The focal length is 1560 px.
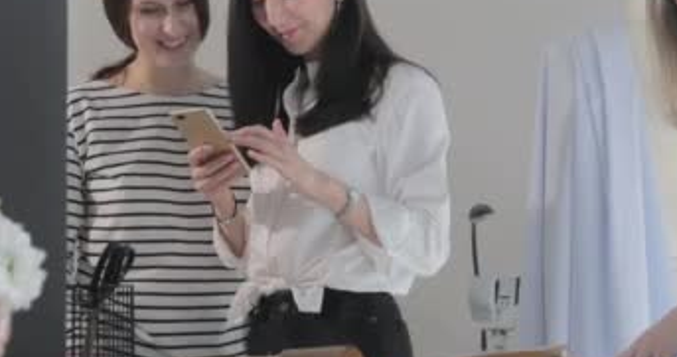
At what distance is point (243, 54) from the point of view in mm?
2297

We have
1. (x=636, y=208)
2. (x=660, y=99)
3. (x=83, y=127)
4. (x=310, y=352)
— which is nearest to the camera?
(x=310, y=352)

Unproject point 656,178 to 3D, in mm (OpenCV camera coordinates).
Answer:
(657, 0, 3276)

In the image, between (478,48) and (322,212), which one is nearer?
(322,212)

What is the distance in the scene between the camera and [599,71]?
3250 mm

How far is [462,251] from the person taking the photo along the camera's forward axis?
3.54 metres

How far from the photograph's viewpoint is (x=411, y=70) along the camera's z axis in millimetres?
2190

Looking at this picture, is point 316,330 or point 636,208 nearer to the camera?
point 316,330

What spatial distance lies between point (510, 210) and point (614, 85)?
0.44 m

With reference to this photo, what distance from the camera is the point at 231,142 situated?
2.08 metres

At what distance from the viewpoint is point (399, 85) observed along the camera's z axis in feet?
7.09

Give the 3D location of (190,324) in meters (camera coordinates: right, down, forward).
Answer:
(-0.22, 0.21, 2.28)

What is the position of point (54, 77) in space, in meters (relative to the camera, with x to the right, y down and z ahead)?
(-0.23, -0.08, 1.23)

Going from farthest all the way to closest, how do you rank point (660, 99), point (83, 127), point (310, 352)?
1. point (83, 127)
2. point (660, 99)
3. point (310, 352)

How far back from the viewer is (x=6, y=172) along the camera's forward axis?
3.96ft

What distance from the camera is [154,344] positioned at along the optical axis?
2234 millimetres

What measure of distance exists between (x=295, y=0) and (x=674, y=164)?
1.47 metres

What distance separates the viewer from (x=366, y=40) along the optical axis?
2.23 m

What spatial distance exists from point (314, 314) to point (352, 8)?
0.47 metres

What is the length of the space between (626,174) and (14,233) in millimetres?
2561

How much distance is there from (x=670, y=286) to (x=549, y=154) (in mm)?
364

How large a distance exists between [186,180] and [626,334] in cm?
118
